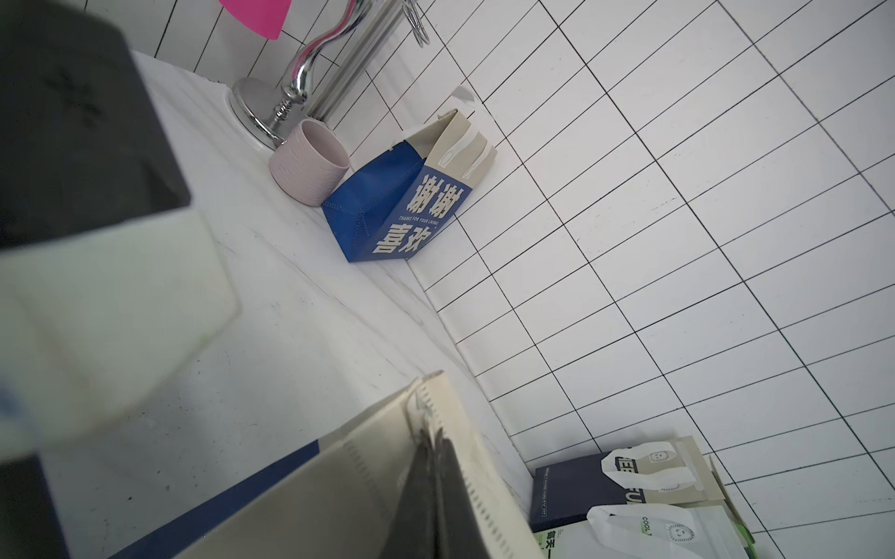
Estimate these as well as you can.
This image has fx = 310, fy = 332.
**Question:** Length of the blue bag seen at <389, 208>, in millimetres? Just the number.
**Answer:** 278

**Question:** depth of the blue bag seen at <389, 208>
[millimetres] Just the number.
**Answer:** 485

